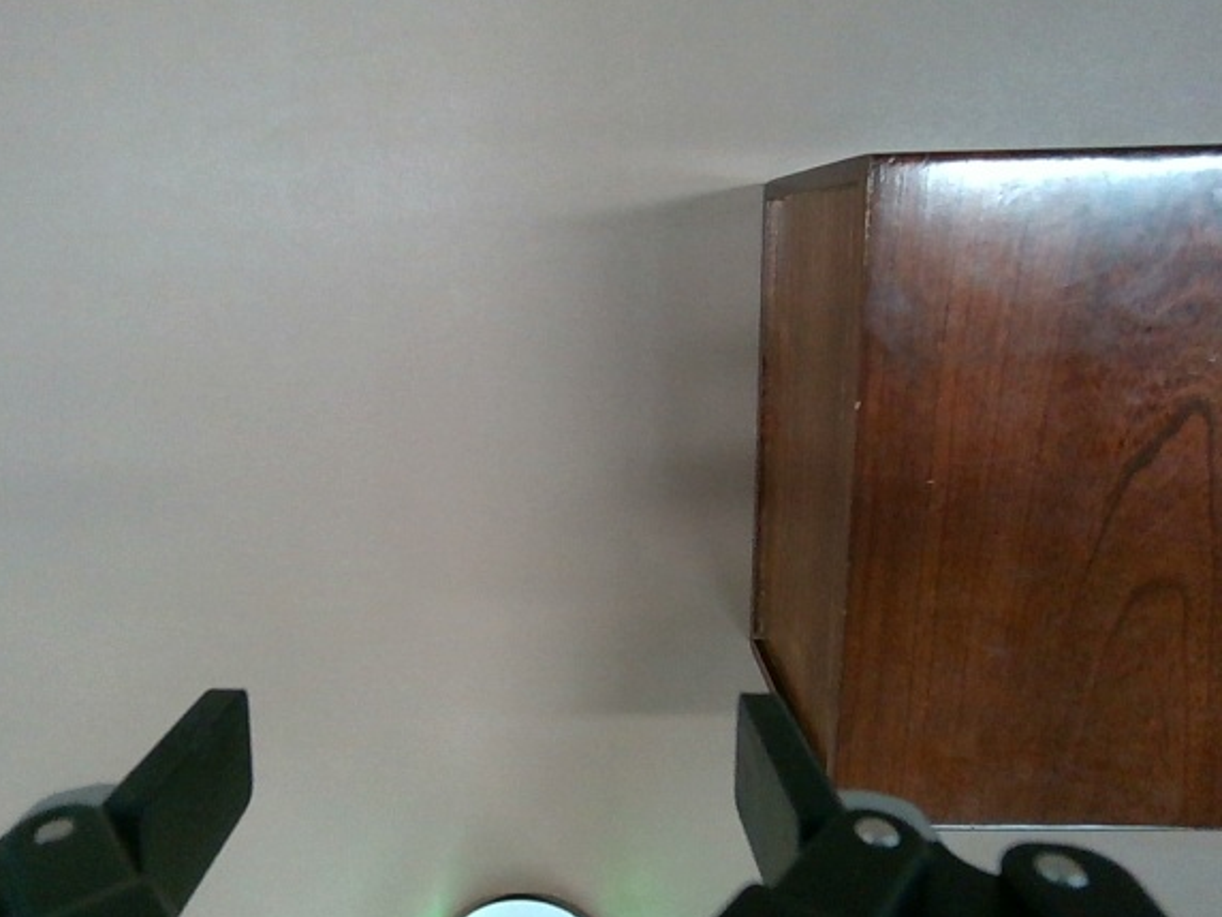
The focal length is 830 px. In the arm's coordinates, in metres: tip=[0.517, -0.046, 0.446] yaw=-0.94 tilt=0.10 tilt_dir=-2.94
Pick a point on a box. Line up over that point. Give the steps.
Box: at (1009, 482)
Going straight down, the gripper lands at: (557, 398)
Offset right in the image ≈ 0.222 m
Offset up in the image ≈ -0.011 m
Image right, in the arm's axes = (cos(yaw), sin(yaw)) = (cos(-0.94), sin(-0.94)) = (0.590, -0.808)
Image up, in the arm's axes = (-sin(yaw), cos(yaw)) = (0.808, 0.590)
Move = offset right · image right + offset up · image up = 0.222 · (0.590, -0.808) + (-0.011) · (0.808, 0.590) = (0.122, -0.186) m
Goal = tip + move = (0.517, -0.046) + (0.122, -0.186) = (0.639, -0.232) m
Length of the move = √(0.122² + (-0.186)²) = 0.222 m
Already lined up (within 0.02 m)? 0.222 ≥ 0.02, so no
